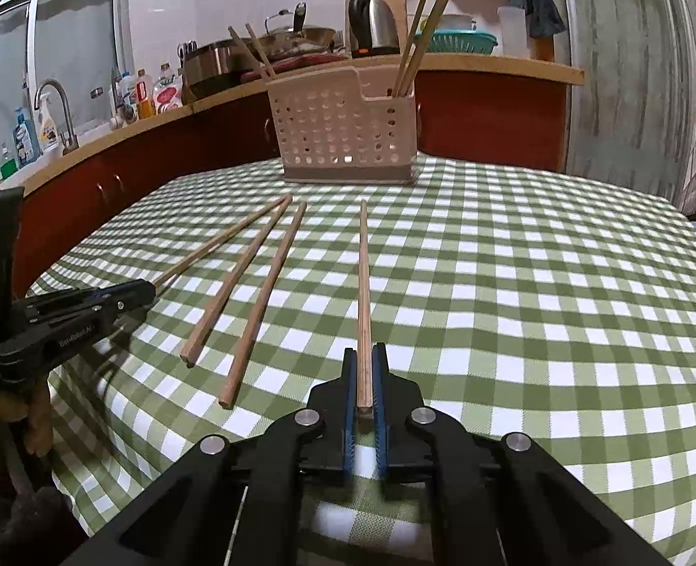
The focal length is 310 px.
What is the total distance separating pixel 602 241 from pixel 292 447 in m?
0.294

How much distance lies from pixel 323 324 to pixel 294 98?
0.296m

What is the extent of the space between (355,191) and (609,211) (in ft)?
1.022

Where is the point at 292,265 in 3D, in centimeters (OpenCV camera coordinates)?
(-4.3, -1.4, 23.3)

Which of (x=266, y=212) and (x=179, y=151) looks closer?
(x=266, y=212)

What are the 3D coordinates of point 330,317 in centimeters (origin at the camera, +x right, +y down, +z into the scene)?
(-1.0, 2.0, 18.0)

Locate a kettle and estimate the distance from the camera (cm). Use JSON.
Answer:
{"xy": [372, 25], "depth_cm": 63.1}

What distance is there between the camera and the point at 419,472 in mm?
62

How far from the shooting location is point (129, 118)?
93.8 centimetres

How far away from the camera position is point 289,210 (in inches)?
12.82

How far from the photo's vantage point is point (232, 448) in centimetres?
6.5

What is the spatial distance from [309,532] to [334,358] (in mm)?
90

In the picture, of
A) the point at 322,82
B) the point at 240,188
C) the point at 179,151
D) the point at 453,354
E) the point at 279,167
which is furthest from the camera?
the point at 179,151

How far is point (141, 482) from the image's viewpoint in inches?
3.92

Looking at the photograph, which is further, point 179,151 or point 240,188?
point 179,151

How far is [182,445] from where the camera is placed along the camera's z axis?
0.382 ft

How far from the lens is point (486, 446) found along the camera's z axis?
66 millimetres

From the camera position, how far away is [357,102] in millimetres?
299
